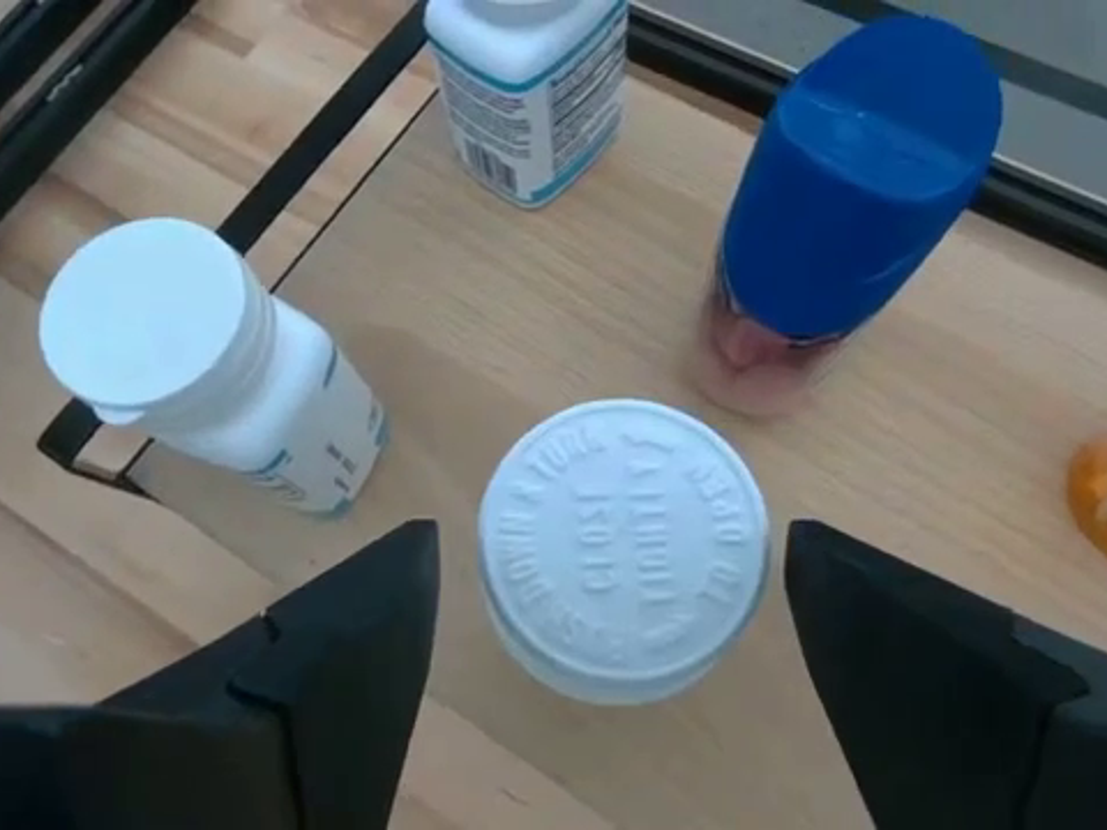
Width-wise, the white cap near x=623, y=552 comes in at 0.041 m.
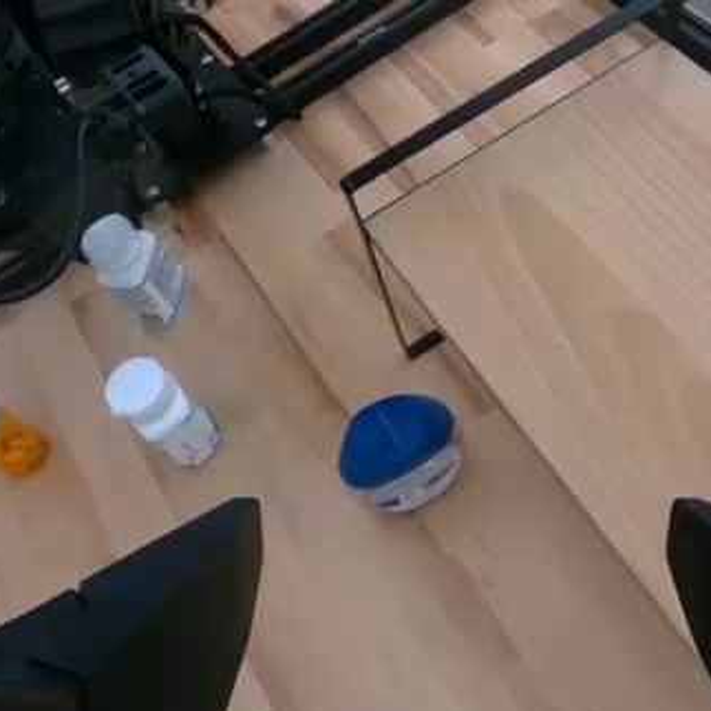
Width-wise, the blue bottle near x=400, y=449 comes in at 0.074 m.
